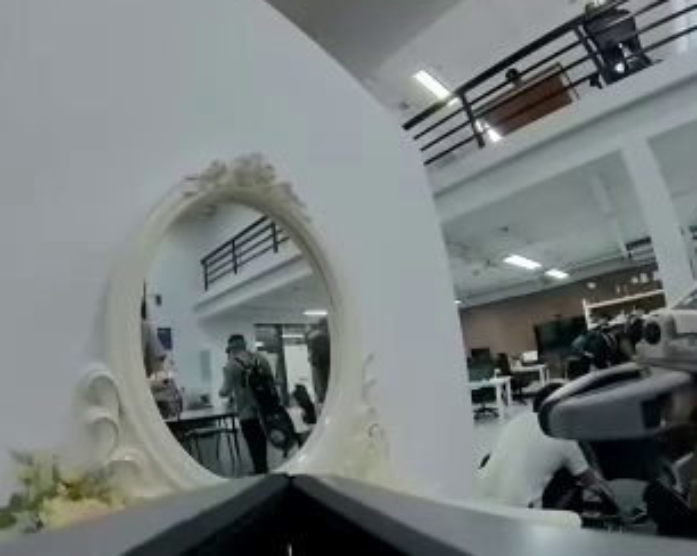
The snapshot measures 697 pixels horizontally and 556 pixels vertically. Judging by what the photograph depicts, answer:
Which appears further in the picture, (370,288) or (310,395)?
(370,288)

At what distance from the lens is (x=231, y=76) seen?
2.726 feet

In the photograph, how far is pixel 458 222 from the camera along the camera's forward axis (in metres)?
3.813

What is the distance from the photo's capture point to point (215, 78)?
2.584ft

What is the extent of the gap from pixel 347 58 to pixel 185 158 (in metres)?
4.646

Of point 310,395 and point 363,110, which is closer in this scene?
point 310,395

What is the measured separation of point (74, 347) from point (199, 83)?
684 mm

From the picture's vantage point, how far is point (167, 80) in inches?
26.69

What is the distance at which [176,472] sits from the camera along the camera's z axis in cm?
44.3

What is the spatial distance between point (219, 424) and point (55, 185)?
0.526m

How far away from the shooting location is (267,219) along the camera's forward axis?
77.8cm

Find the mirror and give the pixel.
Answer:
(238, 349)

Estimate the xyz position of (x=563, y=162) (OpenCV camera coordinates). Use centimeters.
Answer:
(182.0, -97.7, 268.4)

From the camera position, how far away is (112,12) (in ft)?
2.015

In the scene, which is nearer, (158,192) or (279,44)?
(158,192)

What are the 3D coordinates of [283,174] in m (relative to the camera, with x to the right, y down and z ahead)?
(-0.157, -0.262, 0.833)

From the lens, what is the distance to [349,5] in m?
3.748

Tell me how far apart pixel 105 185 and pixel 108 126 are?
14.0 centimetres
